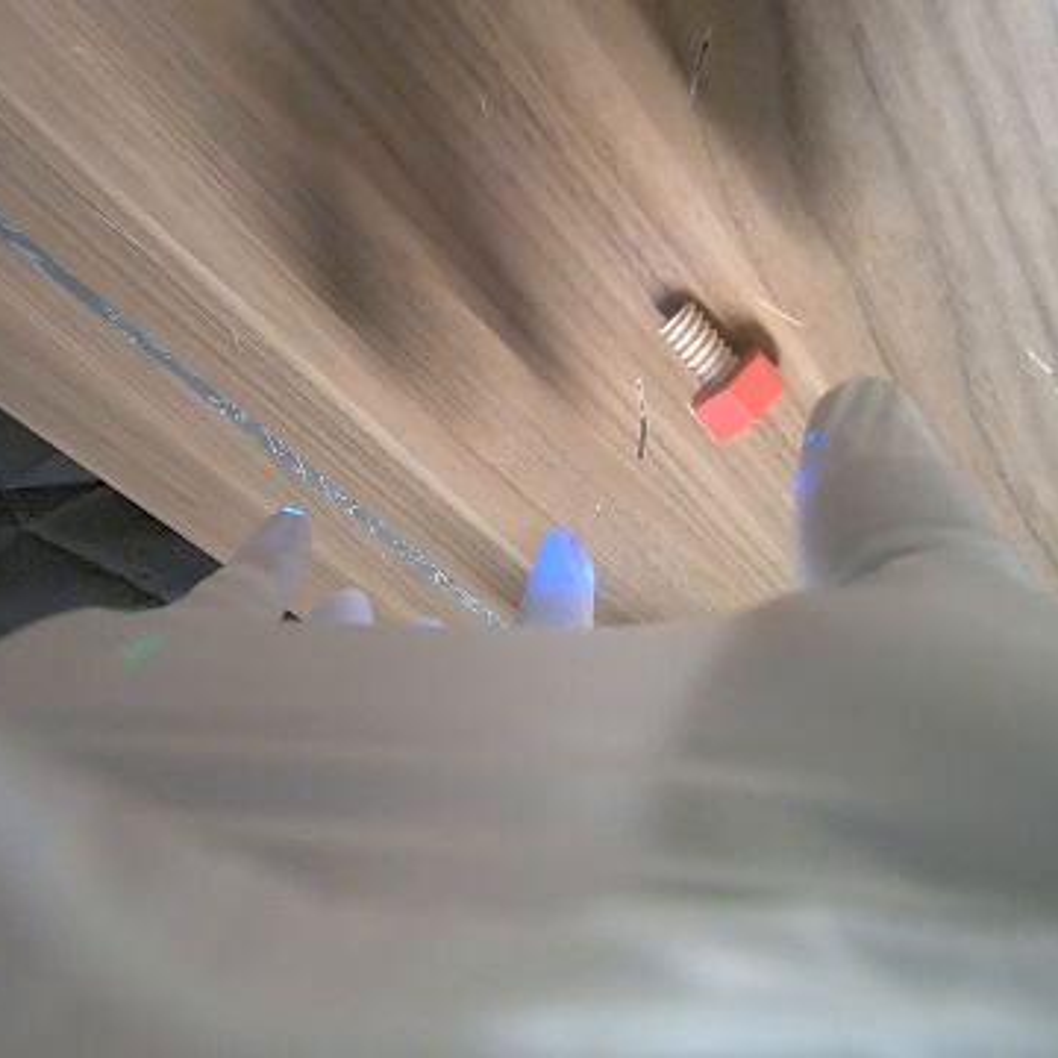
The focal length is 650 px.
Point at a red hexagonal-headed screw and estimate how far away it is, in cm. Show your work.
Position in the image: (742, 383)
Edge pixels: (674, 314), (757, 418)
Size in the image = sqrt((757 - 674)^2 + (418 - 314)^2) = 133 px
Physical size ≈ 3.5 cm
Distance = focal length * physical size / size in the image = 650 * 3.5 / 133 = 17.1 cm
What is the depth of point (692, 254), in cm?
17.3
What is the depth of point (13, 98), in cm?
23.3
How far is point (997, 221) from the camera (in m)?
0.138
